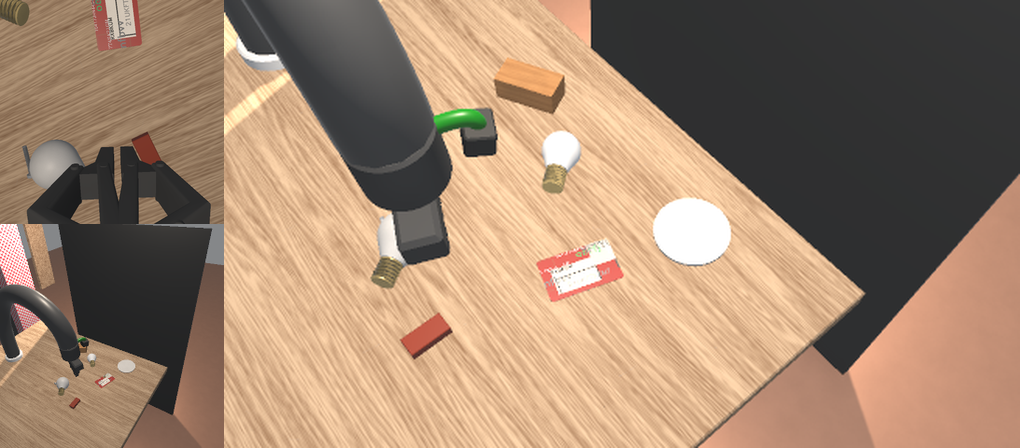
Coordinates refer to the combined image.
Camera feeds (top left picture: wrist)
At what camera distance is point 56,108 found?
26.5cm

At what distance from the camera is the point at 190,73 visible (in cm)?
24.9

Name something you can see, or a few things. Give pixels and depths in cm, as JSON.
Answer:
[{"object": "bulb", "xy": [52, 161], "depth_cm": 22.0}, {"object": "bolt", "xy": [27, 159], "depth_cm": 27.1}, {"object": "card", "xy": [115, 14], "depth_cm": 24.1}, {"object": "block", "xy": [146, 148], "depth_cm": 25.5}]

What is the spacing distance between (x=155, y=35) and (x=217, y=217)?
259mm

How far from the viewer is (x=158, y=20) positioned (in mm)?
240

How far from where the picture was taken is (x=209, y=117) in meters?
0.257

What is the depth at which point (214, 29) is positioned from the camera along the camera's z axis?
239mm

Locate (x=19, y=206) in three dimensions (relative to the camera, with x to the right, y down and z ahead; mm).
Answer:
(-130, 133, 293)

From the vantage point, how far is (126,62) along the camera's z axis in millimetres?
251

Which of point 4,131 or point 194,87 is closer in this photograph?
point 194,87

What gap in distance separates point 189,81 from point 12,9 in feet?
0.699

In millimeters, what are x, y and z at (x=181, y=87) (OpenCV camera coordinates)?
(87, -31, 253)

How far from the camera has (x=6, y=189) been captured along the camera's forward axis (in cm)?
28.9

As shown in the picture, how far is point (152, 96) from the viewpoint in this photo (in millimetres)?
256

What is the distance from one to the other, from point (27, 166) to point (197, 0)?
0.962ft

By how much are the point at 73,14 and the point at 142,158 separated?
197mm
